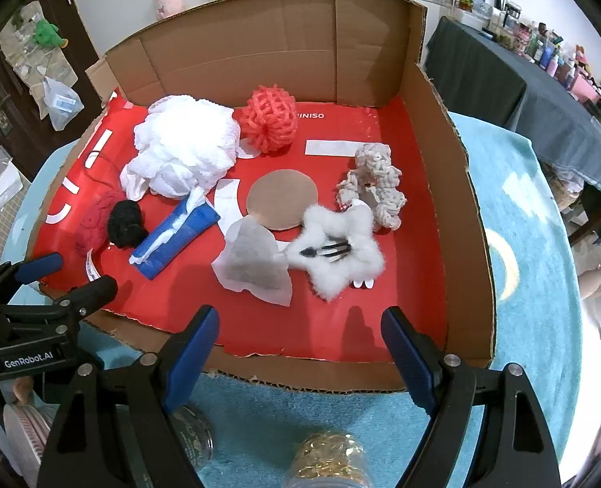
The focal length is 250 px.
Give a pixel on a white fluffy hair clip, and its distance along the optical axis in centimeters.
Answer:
(340, 249), 15.7 centimeters

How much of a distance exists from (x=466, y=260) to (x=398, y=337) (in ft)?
0.173

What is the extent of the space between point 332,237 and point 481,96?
708mm

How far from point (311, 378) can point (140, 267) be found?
14.3cm

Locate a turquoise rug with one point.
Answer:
(531, 237)

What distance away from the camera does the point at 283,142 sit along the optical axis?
0.195m

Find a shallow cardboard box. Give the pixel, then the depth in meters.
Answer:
[466, 213], 0.104 meters

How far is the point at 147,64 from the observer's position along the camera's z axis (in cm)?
19.0

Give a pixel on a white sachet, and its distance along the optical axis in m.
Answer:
(255, 265), 0.152 m

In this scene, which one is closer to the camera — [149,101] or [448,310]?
[448,310]

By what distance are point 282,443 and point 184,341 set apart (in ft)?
0.341

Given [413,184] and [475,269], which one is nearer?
[475,269]

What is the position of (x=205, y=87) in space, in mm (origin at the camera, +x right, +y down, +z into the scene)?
(-111, -185, 231)

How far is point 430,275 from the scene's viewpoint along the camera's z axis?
136 mm

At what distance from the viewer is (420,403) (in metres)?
0.063

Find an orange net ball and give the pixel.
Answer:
(269, 118)

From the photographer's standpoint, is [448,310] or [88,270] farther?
[88,270]

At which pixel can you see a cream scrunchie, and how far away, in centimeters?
(376, 181), 15.6 centimeters

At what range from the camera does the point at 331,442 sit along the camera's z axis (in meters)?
0.108

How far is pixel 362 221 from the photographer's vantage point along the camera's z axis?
15.2cm

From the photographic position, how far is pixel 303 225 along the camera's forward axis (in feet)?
0.544

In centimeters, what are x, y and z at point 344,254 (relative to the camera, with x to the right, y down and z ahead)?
(2.8, 0.7, 15.4)

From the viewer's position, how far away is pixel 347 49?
0.587ft
